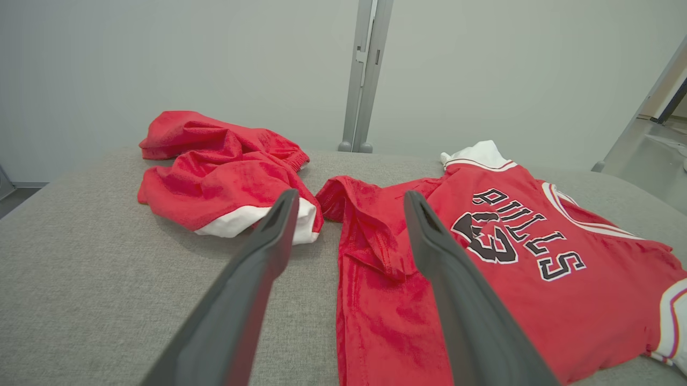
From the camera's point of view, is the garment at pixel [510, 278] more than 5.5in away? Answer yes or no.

Yes.

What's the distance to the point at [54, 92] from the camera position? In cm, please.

Approximately 61.5cm.

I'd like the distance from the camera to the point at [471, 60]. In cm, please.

Approximately 70.9cm.

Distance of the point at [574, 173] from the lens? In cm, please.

Approximately 52.6cm.

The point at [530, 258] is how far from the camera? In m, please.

Approximately 0.273m.

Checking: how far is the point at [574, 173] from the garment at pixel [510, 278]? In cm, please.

Approximately 43.5cm.

